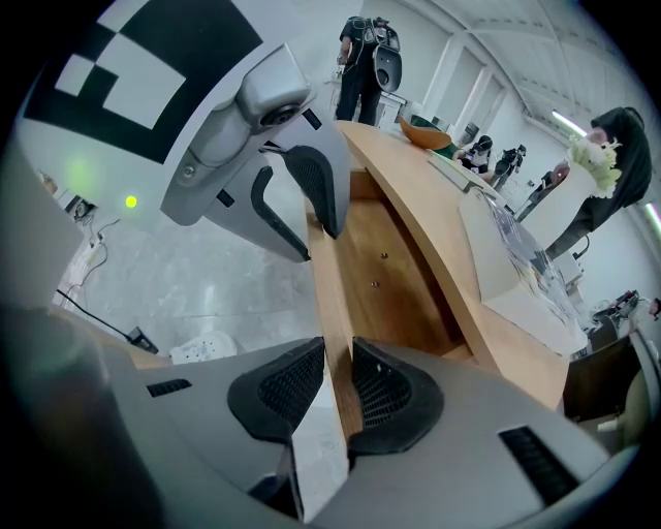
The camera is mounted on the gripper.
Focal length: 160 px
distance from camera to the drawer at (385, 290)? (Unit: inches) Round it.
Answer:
It's about 8 inches away.
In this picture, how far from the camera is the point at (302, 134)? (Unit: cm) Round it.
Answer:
Depth: 7 centimetres.
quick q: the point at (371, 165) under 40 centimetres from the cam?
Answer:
Yes
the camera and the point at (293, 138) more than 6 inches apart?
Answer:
No
